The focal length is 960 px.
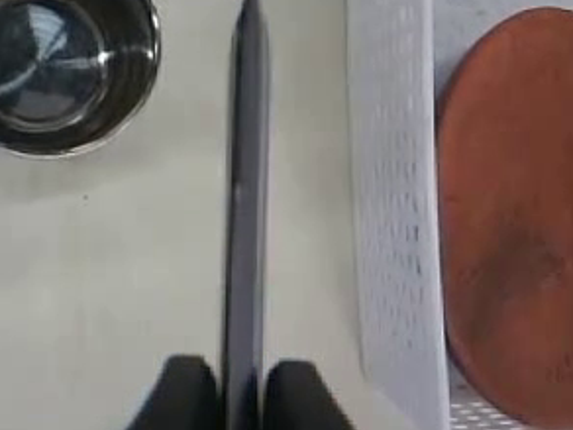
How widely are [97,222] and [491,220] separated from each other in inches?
5.49

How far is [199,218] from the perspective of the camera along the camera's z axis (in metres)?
0.360

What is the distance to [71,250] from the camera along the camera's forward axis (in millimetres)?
347

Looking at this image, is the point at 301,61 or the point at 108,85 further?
the point at 301,61

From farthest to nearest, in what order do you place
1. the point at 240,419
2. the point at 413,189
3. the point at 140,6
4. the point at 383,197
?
the point at 383,197 > the point at 413,189 > the point at 140,6 > the point at 240,419

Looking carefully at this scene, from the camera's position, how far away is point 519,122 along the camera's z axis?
34.5 centimetres

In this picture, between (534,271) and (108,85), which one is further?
(534,271)

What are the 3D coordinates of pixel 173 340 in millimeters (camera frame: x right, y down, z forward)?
(-42, 47, 359)

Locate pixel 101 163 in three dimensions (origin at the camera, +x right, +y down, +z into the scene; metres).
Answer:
(-0.068, -0.019, 0.348)

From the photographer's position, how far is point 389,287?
341mm

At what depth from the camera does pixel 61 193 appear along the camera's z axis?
34.5 centimetres

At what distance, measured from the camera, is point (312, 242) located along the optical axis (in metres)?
0.372

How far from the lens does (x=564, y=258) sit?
362mm

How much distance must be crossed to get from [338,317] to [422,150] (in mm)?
103

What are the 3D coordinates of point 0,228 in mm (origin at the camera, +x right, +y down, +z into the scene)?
(-102, 5, 340)

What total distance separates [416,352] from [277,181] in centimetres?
8.9

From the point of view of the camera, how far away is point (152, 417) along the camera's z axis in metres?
0.100

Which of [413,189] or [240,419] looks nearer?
[240,419]

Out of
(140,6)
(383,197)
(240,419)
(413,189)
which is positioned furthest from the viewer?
(383,197)

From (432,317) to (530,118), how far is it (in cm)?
9.5

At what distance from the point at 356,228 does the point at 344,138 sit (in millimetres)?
35

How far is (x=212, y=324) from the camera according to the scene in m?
0.363

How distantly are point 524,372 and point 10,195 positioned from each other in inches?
7.50
